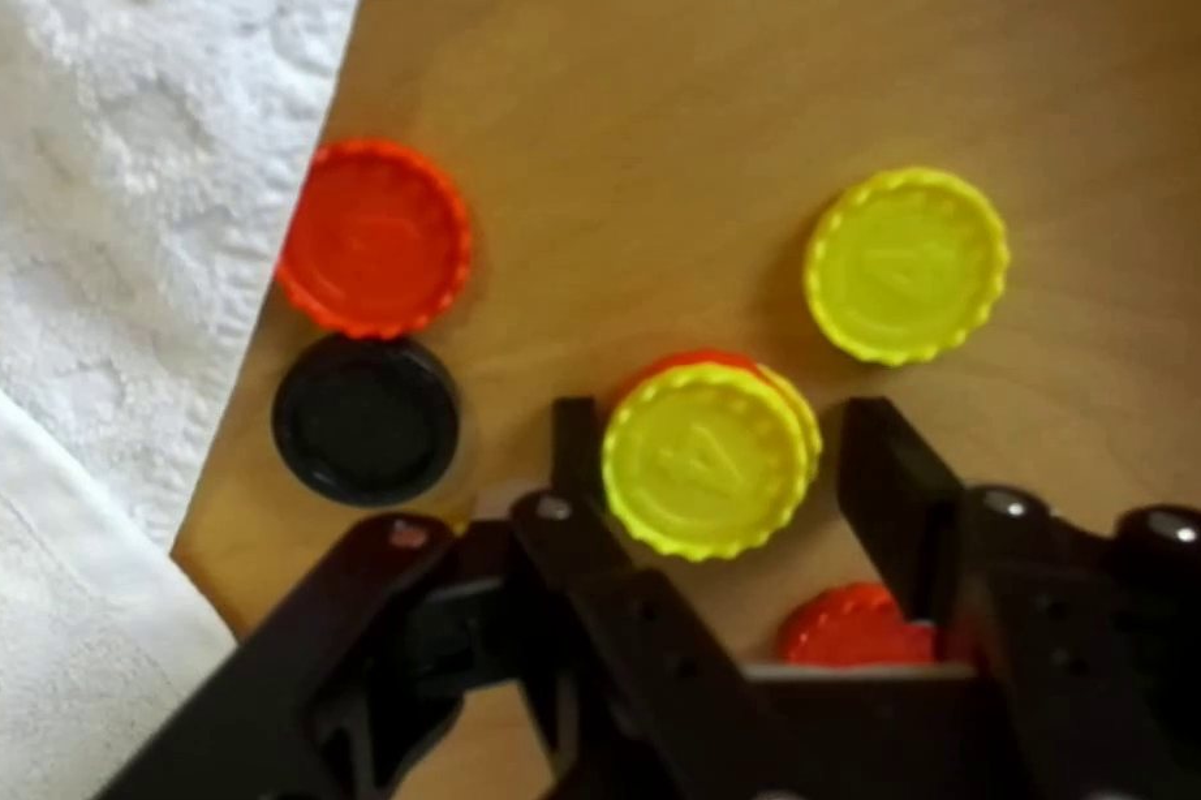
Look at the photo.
### With pixel x growing to the right, is the x of the stacked discs minus the x of the loose yellow disc near (x=907, y=266) negative or positive?
negative

### If you convert top-origin pixel y to y-up coordinates using y' = height - y, which has the larger y', the stacked discs or the loose yellow disc near (x=907, y=266)?
the loose yellow disc

### Which way would you flick the stacked discs, right or left from the camera's view, to widen its gap to the loose yellow disc near (x=907, y=266)?
left

### To centre the red disc near (x=846, y=623) in the next shot, should the wrist yaw left or right?
right

### Which way should the gripper drift, right or left, to bump into the red disc near (x=846, y=623)?
right

